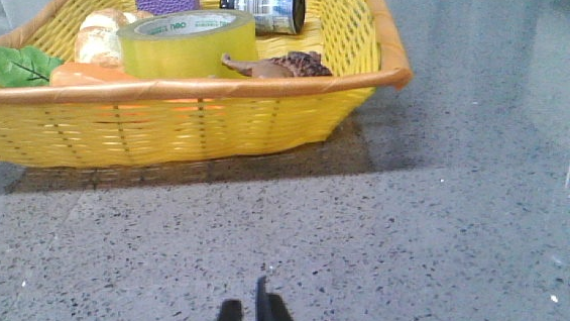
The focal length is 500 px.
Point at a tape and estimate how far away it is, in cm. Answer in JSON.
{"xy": [189, 41], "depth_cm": 36.0}
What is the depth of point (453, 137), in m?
0.319
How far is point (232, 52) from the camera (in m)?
0.376
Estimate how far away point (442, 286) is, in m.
0.210
